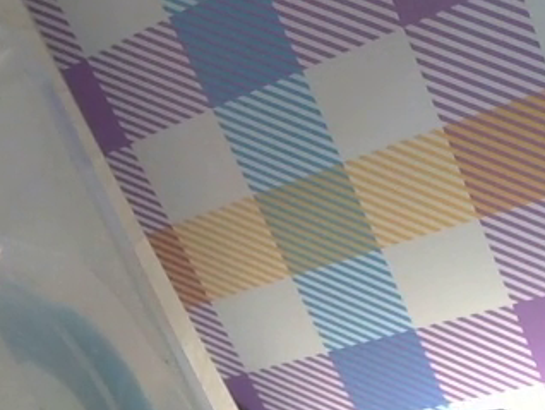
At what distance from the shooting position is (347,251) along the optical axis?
2.043 ft

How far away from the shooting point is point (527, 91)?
54.2 cm

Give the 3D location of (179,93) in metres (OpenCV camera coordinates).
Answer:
(-0.084, -0.099, 0.593)

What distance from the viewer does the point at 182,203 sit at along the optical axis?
24.97 inches

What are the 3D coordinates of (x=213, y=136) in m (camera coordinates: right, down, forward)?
(-0.054, -0.062, 0.604)

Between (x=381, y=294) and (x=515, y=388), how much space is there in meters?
0.150

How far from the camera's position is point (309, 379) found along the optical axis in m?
0.684

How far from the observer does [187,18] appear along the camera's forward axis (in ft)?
1.859

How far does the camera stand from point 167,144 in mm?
614

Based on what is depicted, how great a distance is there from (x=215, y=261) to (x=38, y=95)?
0.805 ft

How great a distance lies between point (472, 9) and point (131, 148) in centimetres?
31.6

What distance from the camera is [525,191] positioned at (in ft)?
1.879

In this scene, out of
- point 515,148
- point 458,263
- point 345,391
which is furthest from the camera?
point 345,391

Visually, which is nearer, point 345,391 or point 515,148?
point 515,148

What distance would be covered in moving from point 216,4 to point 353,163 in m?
0.179

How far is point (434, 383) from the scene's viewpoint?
25.95 inches

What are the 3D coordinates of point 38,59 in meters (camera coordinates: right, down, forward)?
(-0.182, -0.113, 0.504)

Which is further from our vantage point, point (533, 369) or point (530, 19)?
point (533, 369)

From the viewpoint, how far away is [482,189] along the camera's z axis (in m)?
0.579

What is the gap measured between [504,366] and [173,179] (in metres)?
0.347

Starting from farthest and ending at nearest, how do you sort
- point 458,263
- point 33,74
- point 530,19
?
point 458,263
point 530,19
point 33,74

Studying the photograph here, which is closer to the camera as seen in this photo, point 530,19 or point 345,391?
point 530,19

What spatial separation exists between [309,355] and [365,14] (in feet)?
1.082
